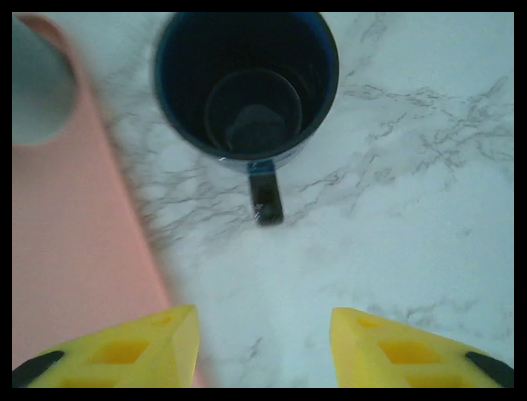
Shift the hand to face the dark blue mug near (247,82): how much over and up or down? Left: 1.4 centimeters and up: 5.7 centimeters.
